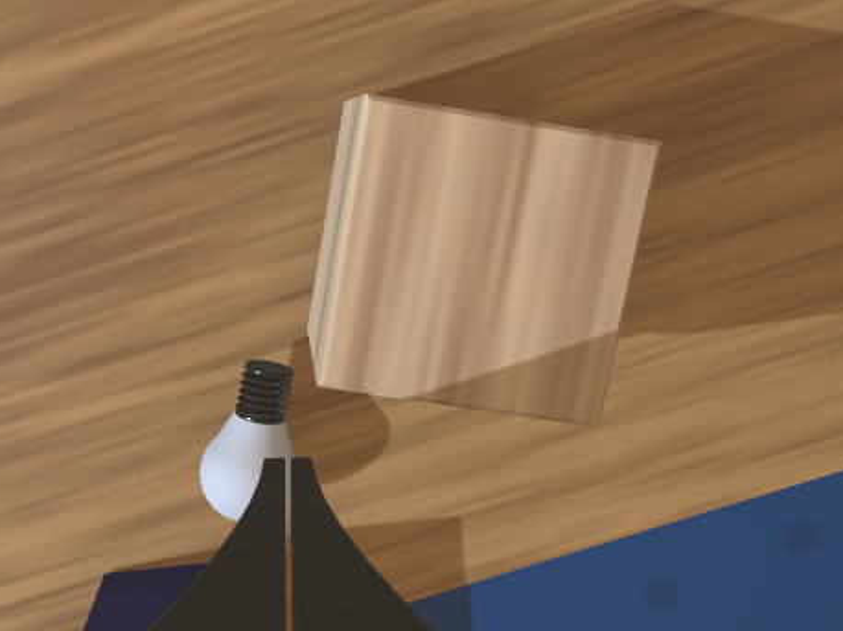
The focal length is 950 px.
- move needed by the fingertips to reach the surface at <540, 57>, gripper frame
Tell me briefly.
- 0.058 meters right, 0.078 meters up and 0.067 meters forward, gripper frame.
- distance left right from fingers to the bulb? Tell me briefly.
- Should be 0.009 meters left.
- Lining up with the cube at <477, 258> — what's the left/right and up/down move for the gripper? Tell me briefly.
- Correction is 0.034 meters right and 0.040 meters up.
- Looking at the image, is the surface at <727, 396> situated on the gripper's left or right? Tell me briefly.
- Right, as far as I can tell.
